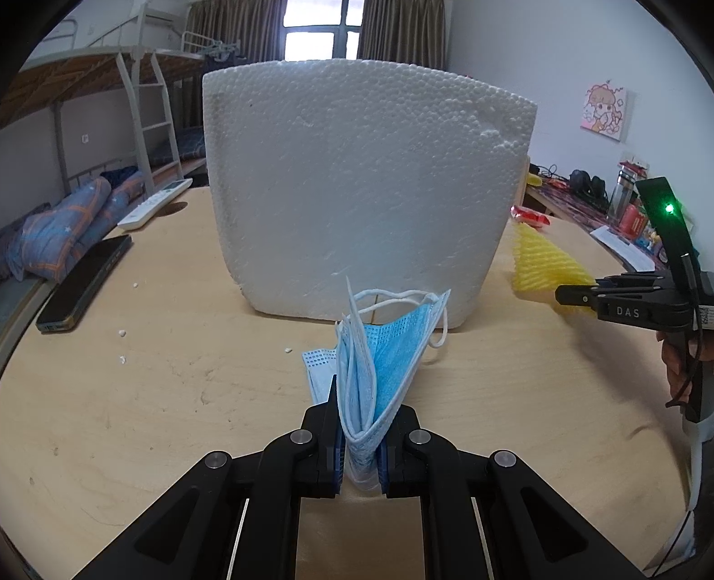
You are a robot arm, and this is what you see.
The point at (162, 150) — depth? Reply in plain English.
The depth is 220.3 centimetres.
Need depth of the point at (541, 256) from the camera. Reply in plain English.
Roughly 21.3 centimetres.
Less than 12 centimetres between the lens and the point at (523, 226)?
No
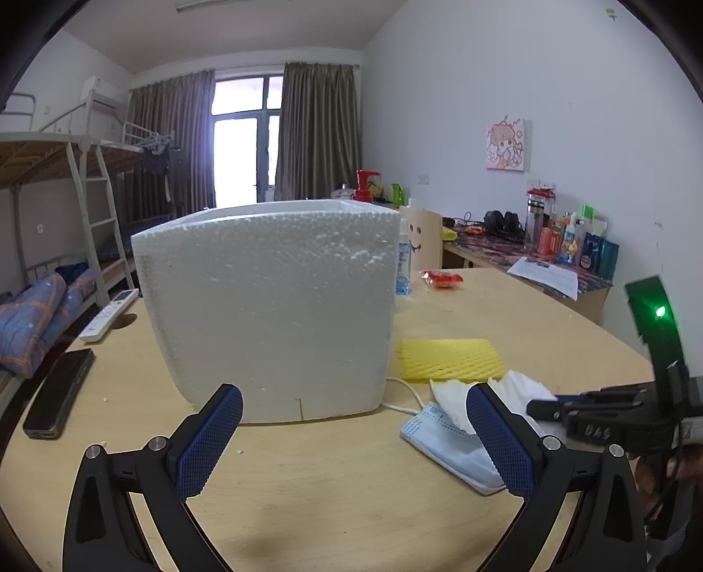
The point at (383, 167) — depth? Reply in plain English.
The depth is 267.5 centimetres.
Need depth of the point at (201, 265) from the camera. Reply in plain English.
Roughly 13.8 centimetres.
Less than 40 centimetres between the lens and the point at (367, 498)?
Yes
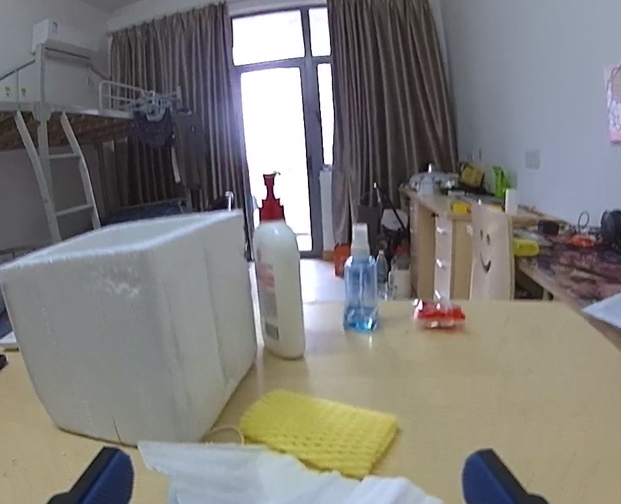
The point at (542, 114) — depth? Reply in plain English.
The depth is 168.2 centimetres.
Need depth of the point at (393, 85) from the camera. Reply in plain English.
Roughly 339.4 centimetres.
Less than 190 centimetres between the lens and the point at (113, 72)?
No
